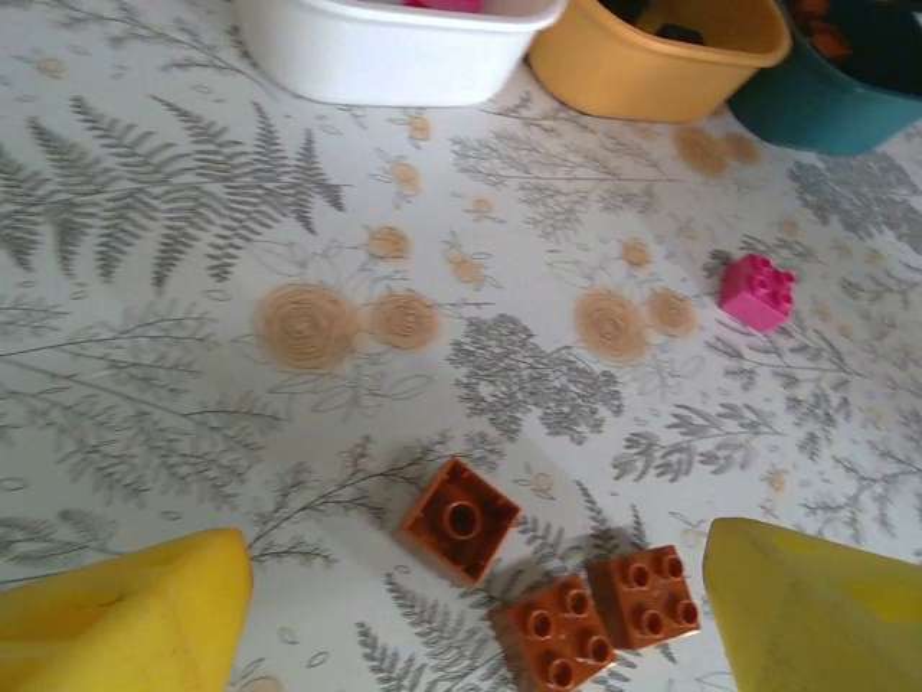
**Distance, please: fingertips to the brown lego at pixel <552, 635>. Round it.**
Straight-line range from the fingertips to the brown lego at pixel <552, 635>: 4 inches.

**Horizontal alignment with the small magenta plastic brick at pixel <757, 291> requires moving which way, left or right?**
The small magenta plastic brick at pixel <757, 291> is positioned to the gripper's right.

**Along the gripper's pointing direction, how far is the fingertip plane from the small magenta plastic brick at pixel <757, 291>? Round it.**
To be level with the small magenta plastic brick at pixel <757, 291>, the gripper must still advance 8 inches.

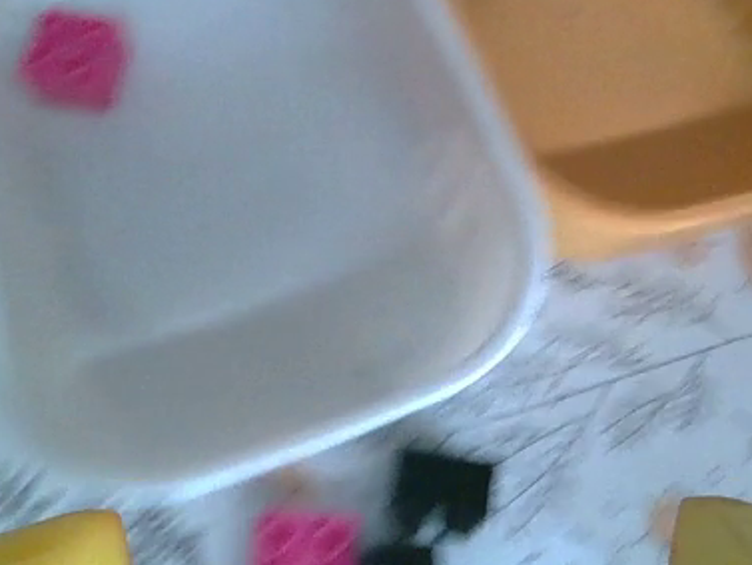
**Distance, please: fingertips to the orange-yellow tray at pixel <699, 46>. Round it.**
Straight-line range from the fingertips to the orange-yellow tray at pixel <699, 46>: 12 inches.

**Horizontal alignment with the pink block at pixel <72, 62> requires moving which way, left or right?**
The pink block at pixel <72, 62> is positioned to the gripper's left.

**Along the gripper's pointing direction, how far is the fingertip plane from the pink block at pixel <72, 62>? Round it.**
To be level with the pink block at pixel <72, 62>, the gripper must still advance 8 inches.

